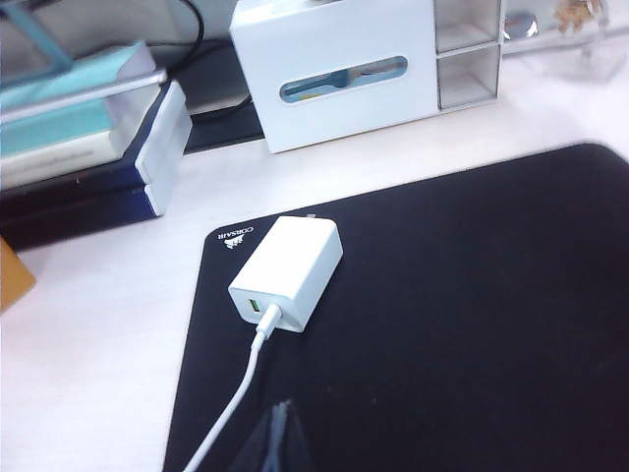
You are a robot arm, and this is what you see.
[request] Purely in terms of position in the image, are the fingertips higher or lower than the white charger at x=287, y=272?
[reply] Lower
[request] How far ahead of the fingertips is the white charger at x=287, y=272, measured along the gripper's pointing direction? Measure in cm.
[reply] Approximately 14.8 cm
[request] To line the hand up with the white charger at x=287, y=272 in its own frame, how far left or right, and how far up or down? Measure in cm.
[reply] 1.3 cm left, 7.4 cm down
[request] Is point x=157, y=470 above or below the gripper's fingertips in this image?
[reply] Below
